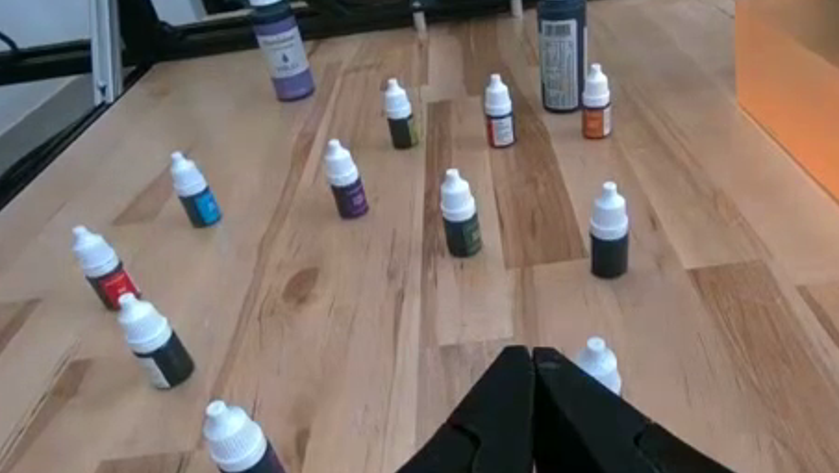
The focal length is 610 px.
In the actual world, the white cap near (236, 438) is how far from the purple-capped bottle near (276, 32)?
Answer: 16.0 inches
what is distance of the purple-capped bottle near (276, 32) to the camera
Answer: 20.0 inches
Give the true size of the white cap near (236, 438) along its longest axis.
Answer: 0.9 inches
